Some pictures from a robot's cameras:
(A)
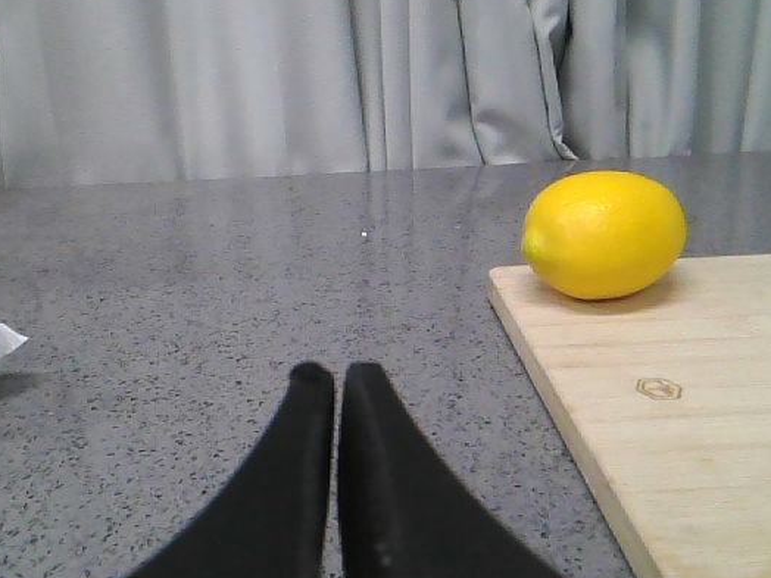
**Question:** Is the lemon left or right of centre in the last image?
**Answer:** right

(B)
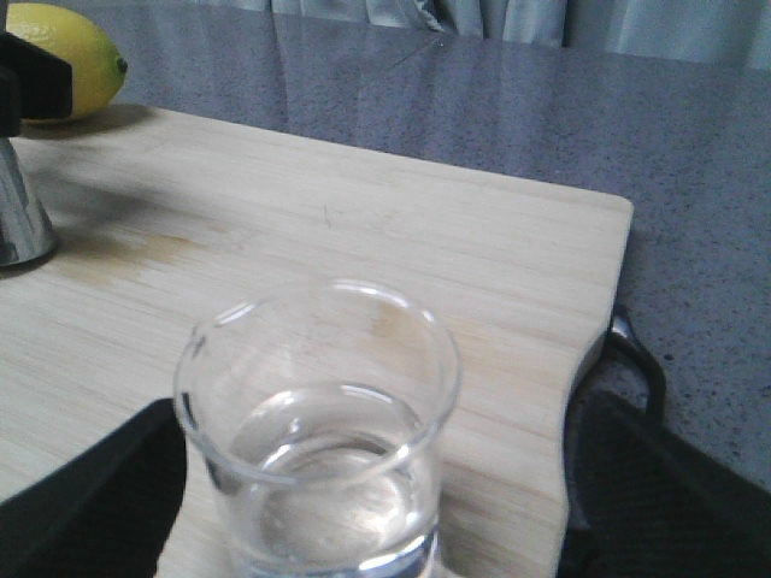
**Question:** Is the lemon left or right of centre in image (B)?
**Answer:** left

